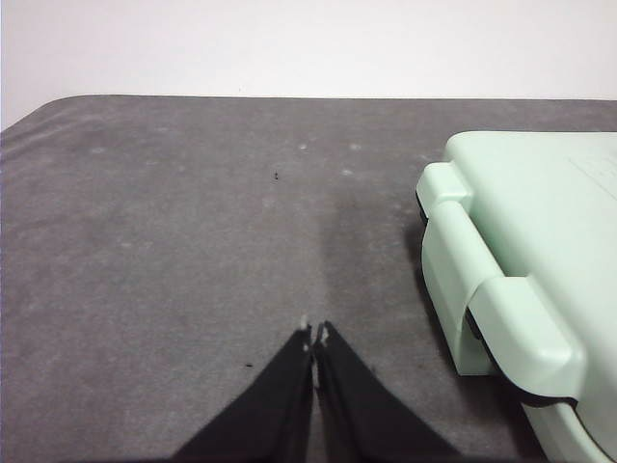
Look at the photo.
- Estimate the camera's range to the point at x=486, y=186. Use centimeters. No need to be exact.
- 26 centimeters
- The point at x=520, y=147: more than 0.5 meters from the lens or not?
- no
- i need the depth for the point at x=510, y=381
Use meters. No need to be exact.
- 0.18 meters
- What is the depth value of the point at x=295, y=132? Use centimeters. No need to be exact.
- 56 centimeters
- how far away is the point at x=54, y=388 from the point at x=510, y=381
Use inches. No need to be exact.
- 9 inches
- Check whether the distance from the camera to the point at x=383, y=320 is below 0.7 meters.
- yes
